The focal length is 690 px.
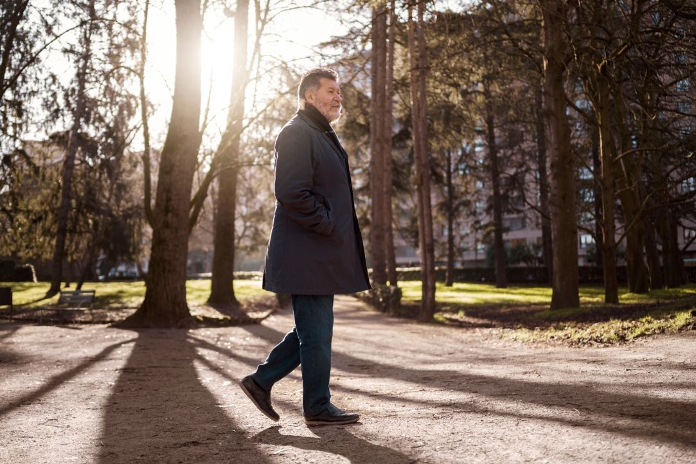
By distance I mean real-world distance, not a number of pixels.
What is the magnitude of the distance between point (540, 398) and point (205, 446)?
2402 mm

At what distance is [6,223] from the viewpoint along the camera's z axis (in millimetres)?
28922

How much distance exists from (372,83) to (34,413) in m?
16.5

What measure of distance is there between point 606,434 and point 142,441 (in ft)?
8.91

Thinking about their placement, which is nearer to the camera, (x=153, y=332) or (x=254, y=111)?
(x=153, y=332)

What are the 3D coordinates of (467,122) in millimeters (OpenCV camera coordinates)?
(3966, -3635, 22734)

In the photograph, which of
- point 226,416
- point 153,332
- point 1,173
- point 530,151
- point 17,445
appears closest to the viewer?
point 17,445

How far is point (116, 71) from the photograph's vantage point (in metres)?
16.4

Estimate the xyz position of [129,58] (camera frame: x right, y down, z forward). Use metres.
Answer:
(-5.30, -4.20, 16.62)

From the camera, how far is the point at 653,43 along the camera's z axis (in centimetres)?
1079

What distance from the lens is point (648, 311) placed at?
12.5 metres

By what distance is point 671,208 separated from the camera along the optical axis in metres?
26.7

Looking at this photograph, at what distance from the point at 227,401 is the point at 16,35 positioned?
1671cm

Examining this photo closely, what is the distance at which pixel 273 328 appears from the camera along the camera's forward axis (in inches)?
599

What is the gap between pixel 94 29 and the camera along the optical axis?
16828mm

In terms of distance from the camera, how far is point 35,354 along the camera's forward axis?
9.69 meters

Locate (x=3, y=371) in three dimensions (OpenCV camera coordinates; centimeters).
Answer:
(-397, 160, 790)

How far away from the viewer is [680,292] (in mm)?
20656

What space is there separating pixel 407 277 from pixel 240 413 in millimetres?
50616

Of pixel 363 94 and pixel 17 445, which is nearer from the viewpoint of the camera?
pixel 17 445

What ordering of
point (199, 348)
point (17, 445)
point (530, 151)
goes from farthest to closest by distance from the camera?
1. point (530, 151)
2. point (199, 348)
3. point (17, 445)

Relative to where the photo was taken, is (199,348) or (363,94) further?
(363,94)

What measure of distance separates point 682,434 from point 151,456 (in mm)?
2851
